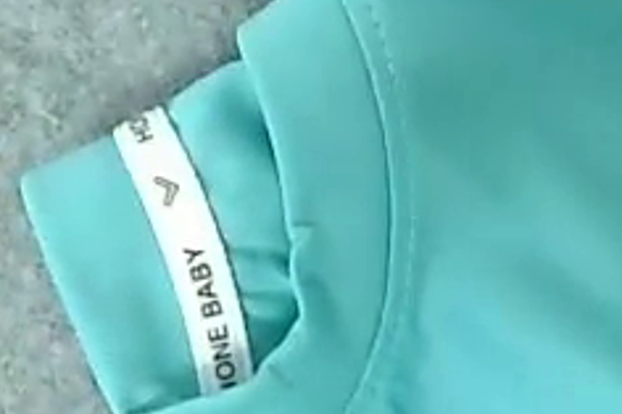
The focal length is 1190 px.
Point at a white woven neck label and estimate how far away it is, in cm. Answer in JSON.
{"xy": [156, 156], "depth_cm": 20.3}
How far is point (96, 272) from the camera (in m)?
0.199
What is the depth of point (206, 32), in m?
0.233
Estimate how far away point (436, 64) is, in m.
0.205
